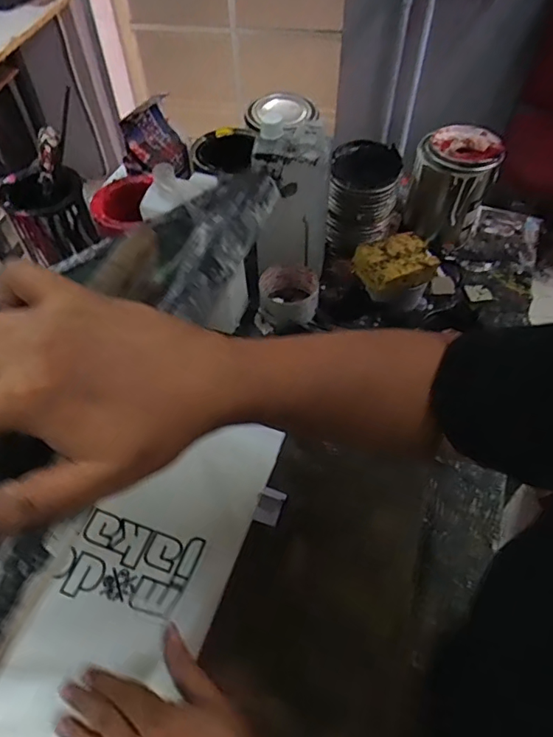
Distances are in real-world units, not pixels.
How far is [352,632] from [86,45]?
2241 millimetres

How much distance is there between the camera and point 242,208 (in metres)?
0.37

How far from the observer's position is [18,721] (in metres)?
0.42

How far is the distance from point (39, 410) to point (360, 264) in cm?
53.0

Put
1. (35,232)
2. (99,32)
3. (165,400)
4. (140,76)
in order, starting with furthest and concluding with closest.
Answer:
1. (140,76)
2. (99,32)
3. (35,232)
4. (165,400)

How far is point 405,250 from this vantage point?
686 mm

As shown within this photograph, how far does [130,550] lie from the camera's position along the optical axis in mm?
552

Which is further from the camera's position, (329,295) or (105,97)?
(105,97)

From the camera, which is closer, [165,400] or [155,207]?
[165,400]

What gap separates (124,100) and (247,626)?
2255mm

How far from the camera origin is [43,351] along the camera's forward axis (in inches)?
9.08

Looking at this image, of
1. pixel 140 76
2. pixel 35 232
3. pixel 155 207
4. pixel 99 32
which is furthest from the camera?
pixel 140 76

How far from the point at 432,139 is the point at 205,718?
74.2 cm

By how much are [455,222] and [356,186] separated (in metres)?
0.19

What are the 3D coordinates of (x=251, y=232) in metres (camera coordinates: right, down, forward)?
(-0.019, -0.101, 0.379)

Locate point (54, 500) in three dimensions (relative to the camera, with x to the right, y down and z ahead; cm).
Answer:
(-9.4, 5.6, 21.8)

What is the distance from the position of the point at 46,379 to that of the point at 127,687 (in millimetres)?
285

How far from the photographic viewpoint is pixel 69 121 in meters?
2.19

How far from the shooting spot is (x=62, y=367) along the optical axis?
0.23m

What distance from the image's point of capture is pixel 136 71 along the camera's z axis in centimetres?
219.5

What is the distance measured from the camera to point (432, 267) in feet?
2.24

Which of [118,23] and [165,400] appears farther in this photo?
[118,23]

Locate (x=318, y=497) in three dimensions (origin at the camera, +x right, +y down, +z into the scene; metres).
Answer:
(0.057, 0.175, 0.692)
